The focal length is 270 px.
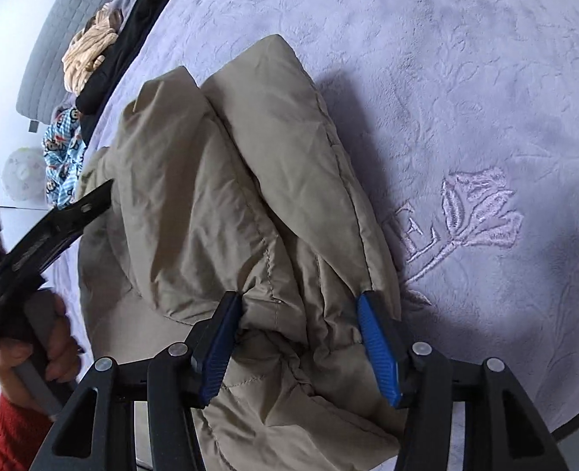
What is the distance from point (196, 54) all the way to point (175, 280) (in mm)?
307

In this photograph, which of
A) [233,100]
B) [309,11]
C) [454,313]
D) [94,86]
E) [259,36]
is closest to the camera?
[454,313]

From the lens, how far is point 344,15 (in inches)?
6.32

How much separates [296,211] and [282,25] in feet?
0.691

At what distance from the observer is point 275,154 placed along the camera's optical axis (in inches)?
4.84

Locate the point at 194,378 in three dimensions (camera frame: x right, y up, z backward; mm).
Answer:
(-28, -42, -67)

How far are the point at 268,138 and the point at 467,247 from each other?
11.3 cm

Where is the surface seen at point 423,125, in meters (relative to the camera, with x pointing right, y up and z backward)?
(0.075, 0.062, -0.127)

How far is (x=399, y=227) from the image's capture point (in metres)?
0.134

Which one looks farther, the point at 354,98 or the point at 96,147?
the point at 96,147

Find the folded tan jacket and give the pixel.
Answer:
(263,197)

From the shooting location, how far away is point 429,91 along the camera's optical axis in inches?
4.90

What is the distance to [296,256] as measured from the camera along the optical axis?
0.127m

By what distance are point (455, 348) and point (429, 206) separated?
7.7 cm

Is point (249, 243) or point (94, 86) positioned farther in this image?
point (94, 86)

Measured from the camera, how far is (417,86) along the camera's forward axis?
12.8 cm

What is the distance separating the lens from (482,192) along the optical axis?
0.351 ft

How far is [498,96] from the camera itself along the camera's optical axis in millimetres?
100
